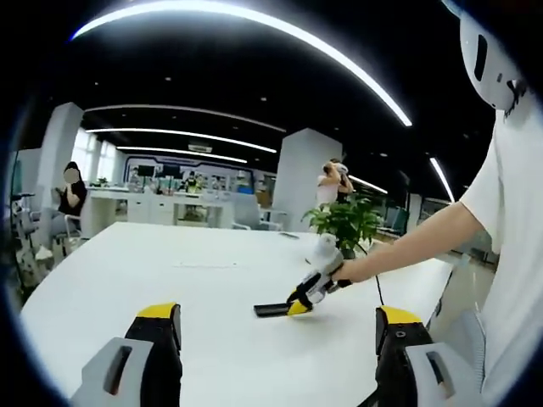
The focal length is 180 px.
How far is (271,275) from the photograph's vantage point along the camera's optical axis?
59.8 centimetres

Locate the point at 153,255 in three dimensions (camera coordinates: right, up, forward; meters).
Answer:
(-0.465, -0.139, 0.527)

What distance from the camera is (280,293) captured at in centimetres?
48.5

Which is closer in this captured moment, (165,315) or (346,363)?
(165,315)

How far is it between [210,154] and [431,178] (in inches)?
232.43

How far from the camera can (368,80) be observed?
4.147 ft

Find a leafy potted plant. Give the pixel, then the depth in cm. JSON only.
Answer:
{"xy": [345, 221], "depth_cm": 78.0}

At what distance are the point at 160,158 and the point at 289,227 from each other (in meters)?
4.19

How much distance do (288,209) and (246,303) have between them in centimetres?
283.0

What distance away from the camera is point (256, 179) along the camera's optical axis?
4.54m

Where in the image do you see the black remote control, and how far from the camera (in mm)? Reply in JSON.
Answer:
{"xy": [273, 310], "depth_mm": 382}

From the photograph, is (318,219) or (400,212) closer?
(318,219)

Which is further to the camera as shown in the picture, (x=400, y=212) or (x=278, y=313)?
(x=400, y=212)

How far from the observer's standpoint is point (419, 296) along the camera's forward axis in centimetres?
48.8

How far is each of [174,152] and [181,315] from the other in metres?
5.24

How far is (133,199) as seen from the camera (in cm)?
180.4

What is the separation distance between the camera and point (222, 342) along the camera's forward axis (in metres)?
0.26

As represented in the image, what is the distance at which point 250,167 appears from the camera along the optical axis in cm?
472.6

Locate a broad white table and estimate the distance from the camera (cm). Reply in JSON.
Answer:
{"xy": [195, 280], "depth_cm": 46.0}

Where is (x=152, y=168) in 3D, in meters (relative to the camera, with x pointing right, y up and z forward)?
(-3.309, 1.271, 3.618)
